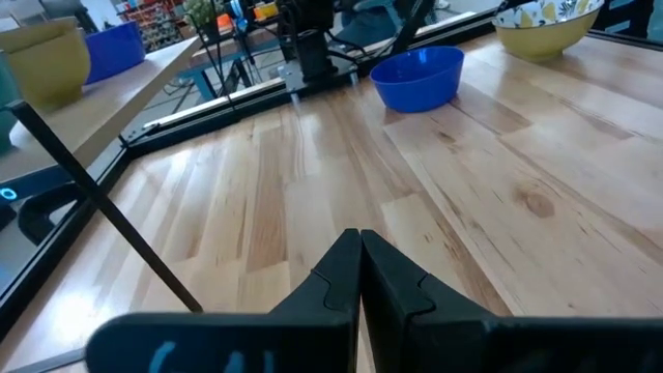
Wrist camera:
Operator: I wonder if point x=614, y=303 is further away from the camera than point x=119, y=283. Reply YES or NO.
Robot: NO.
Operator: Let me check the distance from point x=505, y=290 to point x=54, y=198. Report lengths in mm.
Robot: 550 mm.
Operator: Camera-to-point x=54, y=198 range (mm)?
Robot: 454 mm.
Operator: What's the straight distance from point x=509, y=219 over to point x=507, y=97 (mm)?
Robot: 209 mm.
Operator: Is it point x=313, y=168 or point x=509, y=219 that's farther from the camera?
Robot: Point x=313, y=168.
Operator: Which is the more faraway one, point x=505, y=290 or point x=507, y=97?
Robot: Point x=507, y=97.
